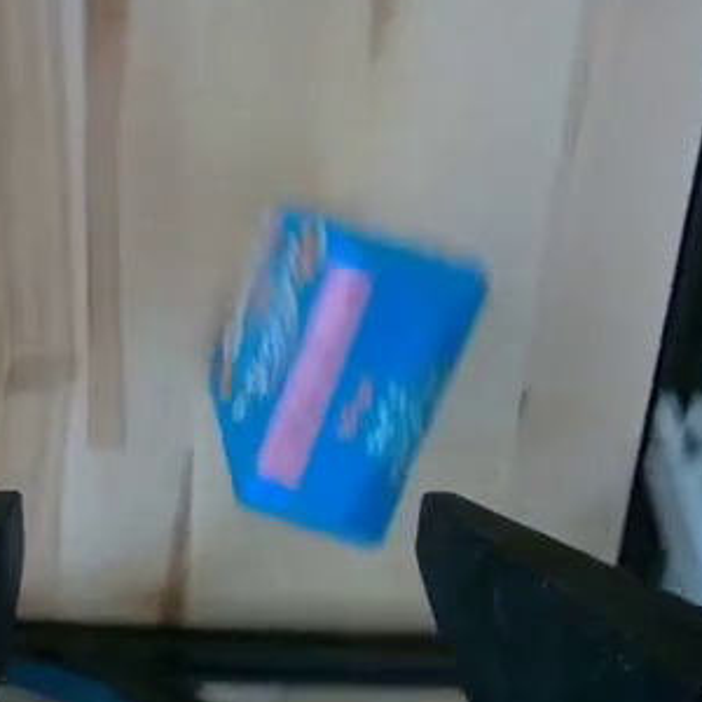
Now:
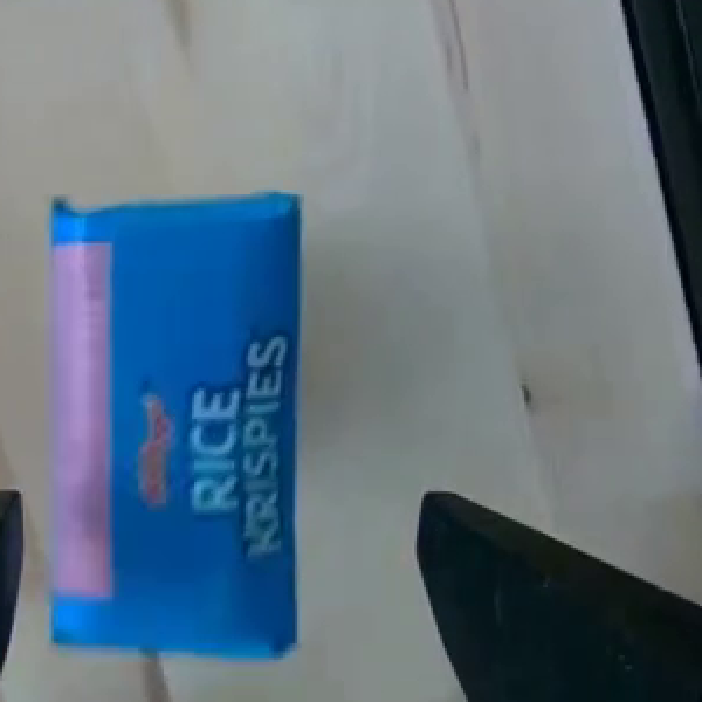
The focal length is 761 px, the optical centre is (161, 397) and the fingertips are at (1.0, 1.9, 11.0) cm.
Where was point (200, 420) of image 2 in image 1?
[388, 399]
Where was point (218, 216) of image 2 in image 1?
[438, 274]
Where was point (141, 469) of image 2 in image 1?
[343, 418]
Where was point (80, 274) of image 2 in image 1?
[346, 290]
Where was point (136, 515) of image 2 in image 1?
[328, 445]
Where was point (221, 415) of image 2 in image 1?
[399, 399]
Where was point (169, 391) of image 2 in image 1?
[376, 377]
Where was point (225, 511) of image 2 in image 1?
[382, 456]
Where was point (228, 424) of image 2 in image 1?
[401, 406]
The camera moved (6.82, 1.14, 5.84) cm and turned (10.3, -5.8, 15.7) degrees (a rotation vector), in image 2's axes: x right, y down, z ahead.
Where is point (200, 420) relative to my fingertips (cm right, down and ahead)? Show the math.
Same point in image 1: (388, 399)
Lens distortion: small
With the camera's turn undone = (388, 399) rotated by (-10.3, 5.8, -15.7) degrees = (487, 462)
Disparity in x = 487 - 200 = 287 px
Pixels from centre = 487 - 161 = 326 px
Depth = (focal length * move right - pixels from centre * move ahead) / disparity = (761 * 6.82 - 326 * 5.84) / 287 = (5190.02 - 1903.84) / 287 = 3286.18 / 287 = 11.5 cm
Right of the camera = (x - centre x) * depth / focal length = (200 - 161) * 11.5 / 761 = 0.6 cm
Down from the camera = (y - centre y) * depth / focal length = (420 - 397) * 11.5 / 761 = 0.3 cm
Offset = (right, down, depth) - fingertips = (0.6, 0.3, 11.5) - (1.0, 1.9, 11.0) = (-0.4, -1.6, 0.5) cm
If I closed now, would that point be between the fingertips? maybe
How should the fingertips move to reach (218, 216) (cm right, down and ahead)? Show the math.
Same point in image 1: (438, 274)
Lens distortion: small
With the camera's turn undone = (438, 274) rotated by (-10.3, 5.8, -15.7) degrees = (494, 326)
Disparity in x = 494 - 218 = 276 px
Pixels from centre = 494 - 161 = 333 px
Depth = (focal length * move right - pixels from centre * move ahead) / disparity = (761 * 6.82 - 333 * 5.84) / 276 = (5190.02 - 1944.72) / 276 = 3245.3 / 276 = 11.8 cm
Right of the camera = (x - centre x) * depth / focal length = (218 - 161) * 11.8 / 761 = 0.9 cm
Down from the camera = (y - centre y) * depth / focal length = (216 - 397) * 11.8 / 761 = -2.8 cm
Offset = (right, down, depth) - fingertips = (0.9, -2.8, 11.8) - (1.0, 1.9, 11.0) = (-0.1, -4.7, 0.8) cm
If I closed now, would that point be between the fingertips? no
